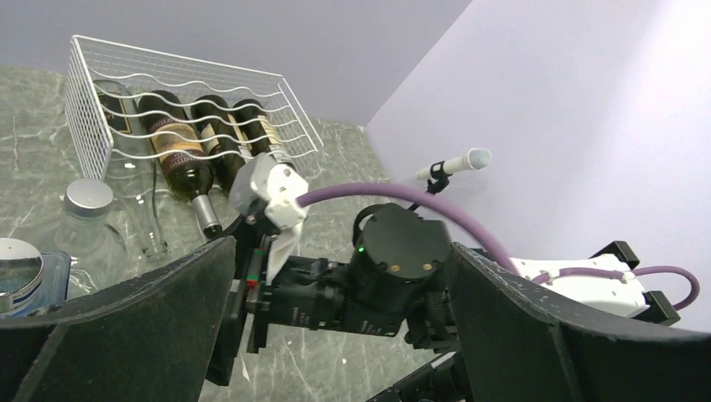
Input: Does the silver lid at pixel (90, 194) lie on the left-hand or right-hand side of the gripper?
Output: left
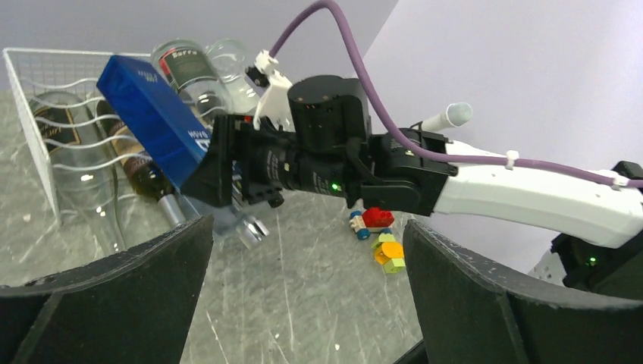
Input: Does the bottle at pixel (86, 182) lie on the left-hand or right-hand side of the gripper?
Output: left
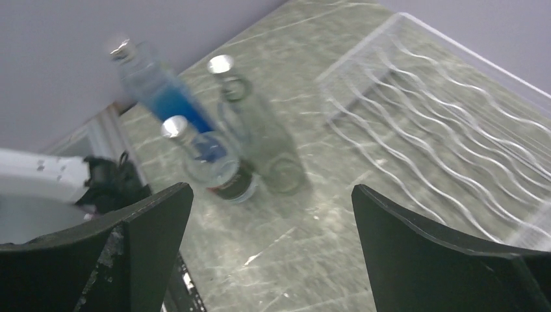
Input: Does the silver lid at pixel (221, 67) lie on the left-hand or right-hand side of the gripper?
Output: left
